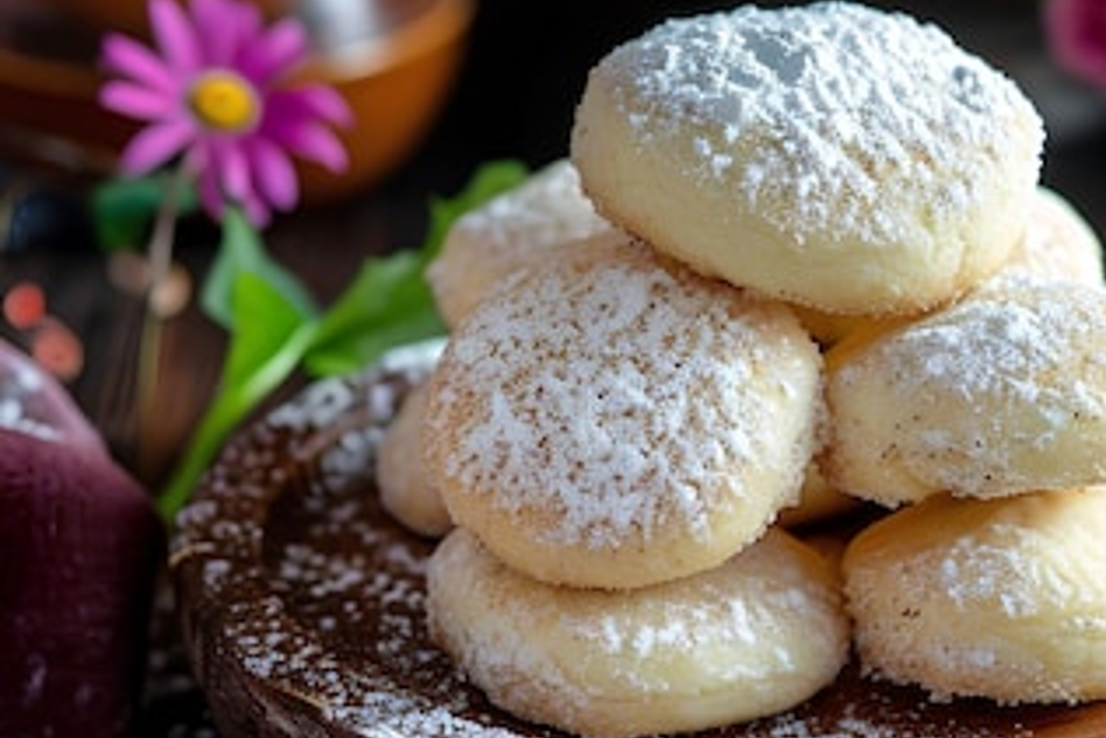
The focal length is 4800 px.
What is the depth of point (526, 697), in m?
0.680
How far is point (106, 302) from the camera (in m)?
0.912
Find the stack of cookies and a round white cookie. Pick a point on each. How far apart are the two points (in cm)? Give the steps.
Stack of cookies: at (799, 396), depth ≈ 68.4 cm
Round white cookie: at (813, 155), depth ≈ 68.3 cm
Gap across the image ≈ 3.4 cm
Depth gap = 68.4 − 68.3 = 0.1 cm
Total distance = √(gap across the image² + depth gap²) = √(3.4² + 0.1²) = 3.4 cm
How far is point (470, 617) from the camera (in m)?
0.689
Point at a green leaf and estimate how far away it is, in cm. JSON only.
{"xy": [309, 330], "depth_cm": 80.6}
